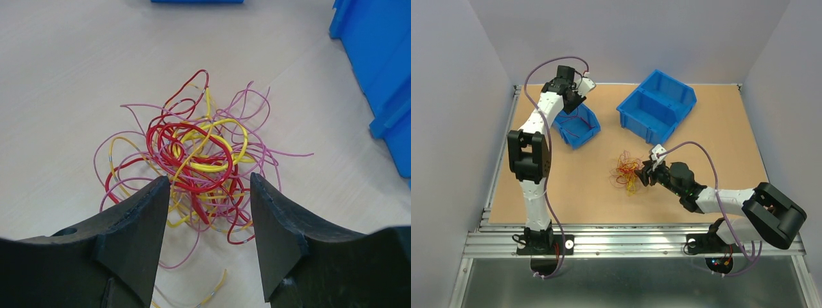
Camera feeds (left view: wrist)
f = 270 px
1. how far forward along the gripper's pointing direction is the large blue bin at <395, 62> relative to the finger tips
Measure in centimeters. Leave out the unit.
11.6
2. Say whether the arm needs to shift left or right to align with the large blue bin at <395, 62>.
right
